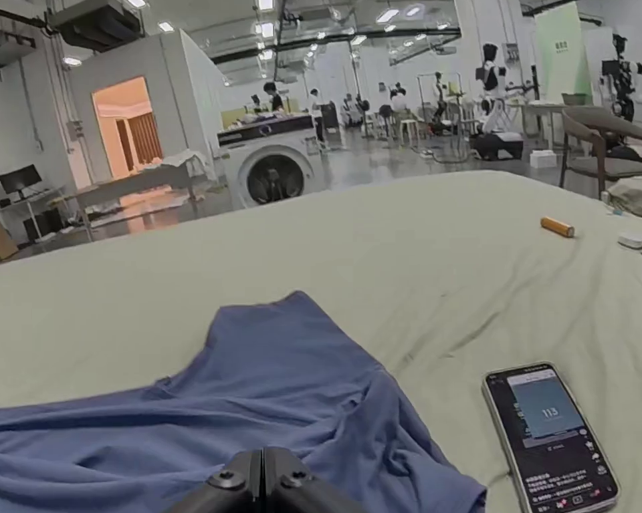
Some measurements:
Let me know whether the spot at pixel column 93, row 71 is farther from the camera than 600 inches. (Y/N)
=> N.
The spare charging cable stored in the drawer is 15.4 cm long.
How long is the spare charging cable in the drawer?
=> 15.4 cm
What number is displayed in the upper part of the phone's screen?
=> 113
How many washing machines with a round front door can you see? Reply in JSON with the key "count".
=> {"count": 1}
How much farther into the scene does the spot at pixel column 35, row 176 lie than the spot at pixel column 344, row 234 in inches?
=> 169.3 inches.
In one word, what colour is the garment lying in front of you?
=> Blue
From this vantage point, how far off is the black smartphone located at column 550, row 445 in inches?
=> 9.0 inches.
